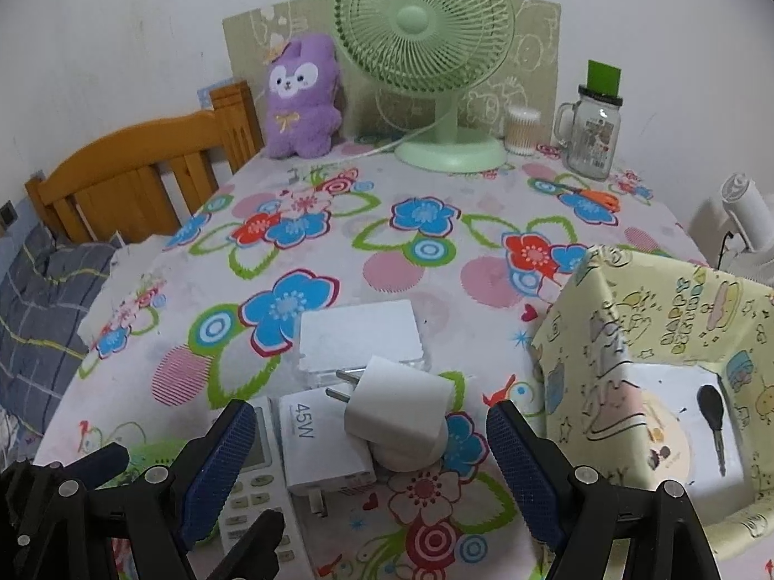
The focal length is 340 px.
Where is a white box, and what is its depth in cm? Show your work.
Location: (359, 336)
Opposite edges: (299, 352), (416, 325)
Size in pixels = sqrt((416 - 299)**2 + (352 - 325)**2) = 120 px
Real size ~ 7.7 cm
Depth = focal length * real size / size in pixels = 340 * 7.7 / 120 = 21.8 cm
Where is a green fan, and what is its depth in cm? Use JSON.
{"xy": [423, 47], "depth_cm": 28.5}
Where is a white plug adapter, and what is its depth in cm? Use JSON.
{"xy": [398, 414], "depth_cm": 15.5}
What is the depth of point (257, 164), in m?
0.527
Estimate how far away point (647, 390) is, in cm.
17.8
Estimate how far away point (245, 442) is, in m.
0.102
